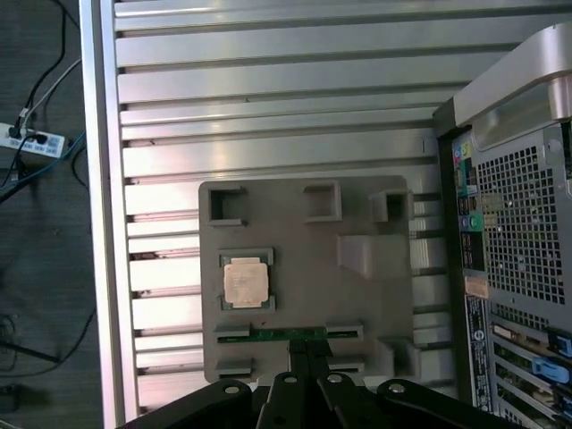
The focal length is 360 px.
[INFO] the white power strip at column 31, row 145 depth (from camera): 116.3 cm
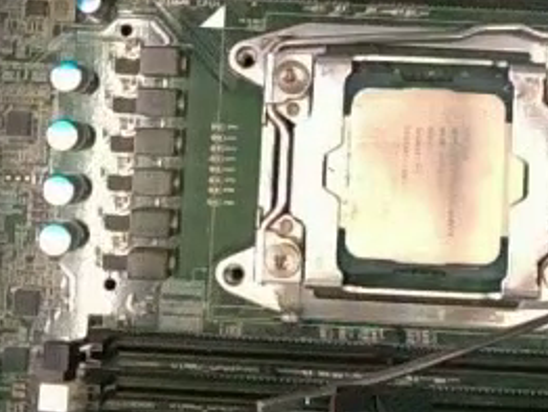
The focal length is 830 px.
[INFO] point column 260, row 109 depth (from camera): 21.7 cm
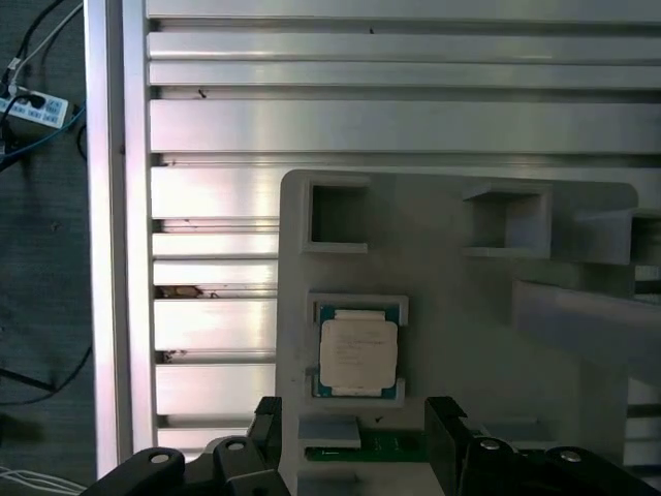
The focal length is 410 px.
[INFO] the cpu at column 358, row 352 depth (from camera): 22.9 cm
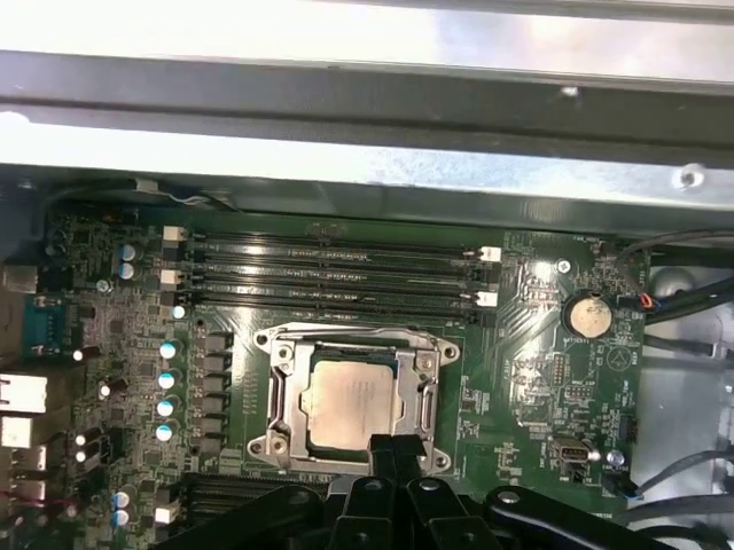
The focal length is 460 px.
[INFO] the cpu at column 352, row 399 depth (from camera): 22.3 cm
